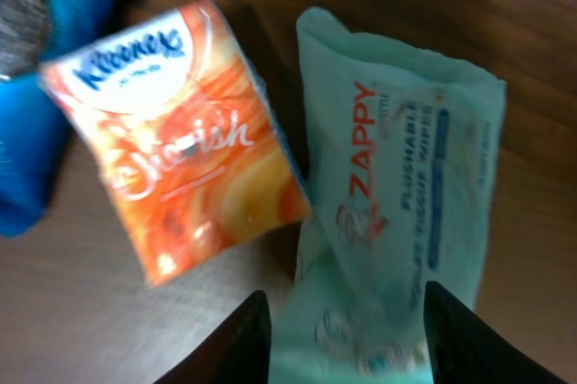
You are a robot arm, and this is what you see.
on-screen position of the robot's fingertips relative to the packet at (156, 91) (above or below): below
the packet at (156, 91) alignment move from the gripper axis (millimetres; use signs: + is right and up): [-51, 56]
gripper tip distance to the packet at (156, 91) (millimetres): 81
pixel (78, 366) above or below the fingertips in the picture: below
